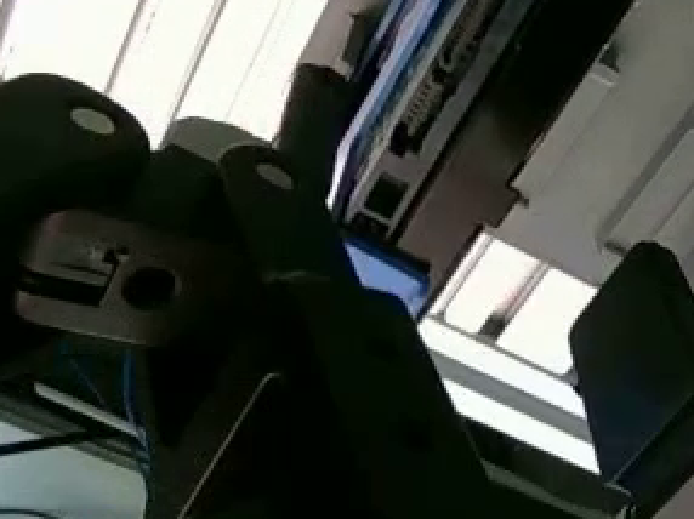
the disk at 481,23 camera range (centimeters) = 14.8
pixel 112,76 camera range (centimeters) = 32.6
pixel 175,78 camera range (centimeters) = 32.4
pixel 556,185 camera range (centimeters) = 31.8
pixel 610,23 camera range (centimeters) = 14.5
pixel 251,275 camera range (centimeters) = 10.0
